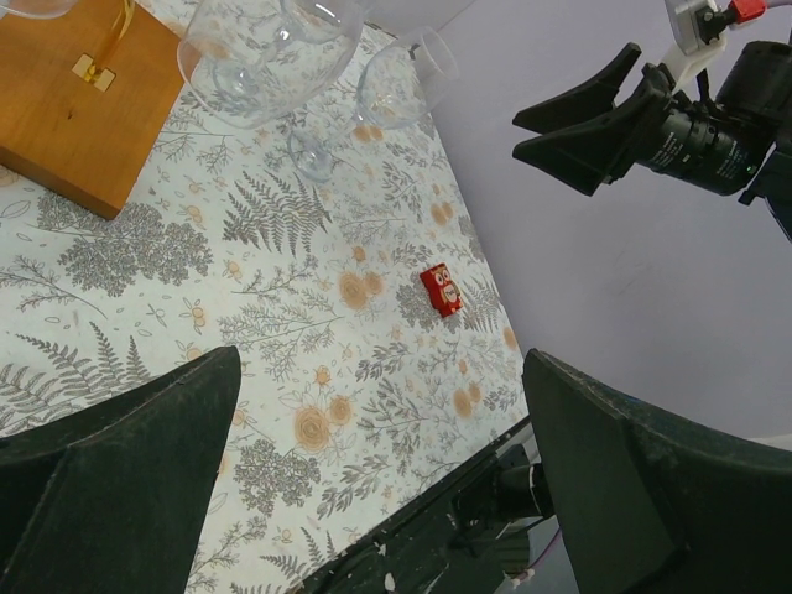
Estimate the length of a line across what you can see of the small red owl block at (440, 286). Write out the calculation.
True size ≈ 7.0 cm
Edge pixels: (431, 268), (453, 313)
Size in the image = √((453 − 431)² + (313 − 268)²) = 50 px
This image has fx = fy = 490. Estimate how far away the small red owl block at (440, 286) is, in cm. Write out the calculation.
Depth = focal length × true size / size in the image = 490 × 7.0 / 50 = 68.6 cm
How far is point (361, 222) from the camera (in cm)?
61.4
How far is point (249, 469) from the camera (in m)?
0.385
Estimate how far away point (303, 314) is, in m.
0.485
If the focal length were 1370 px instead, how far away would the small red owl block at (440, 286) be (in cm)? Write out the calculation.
Depth = focal length × true size / size in the image = 1370 × 7.0 / 50 = 191.8 cm
